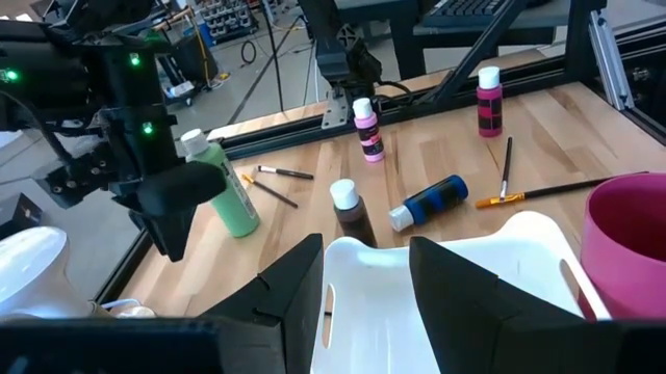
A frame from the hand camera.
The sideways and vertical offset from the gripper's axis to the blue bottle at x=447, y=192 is 122 millimeters right and 85 millimeters down.
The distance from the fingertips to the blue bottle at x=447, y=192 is 317 millimeters.
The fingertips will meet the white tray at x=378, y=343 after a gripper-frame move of 28 millimeters right, 185 millimeters down and 148 millimeters forward.
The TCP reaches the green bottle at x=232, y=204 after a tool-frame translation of 153 millimeters left, 120 millimeters down and 330 millimeters forward.
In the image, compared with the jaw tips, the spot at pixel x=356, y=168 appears higher.
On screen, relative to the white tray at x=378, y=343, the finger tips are higher.
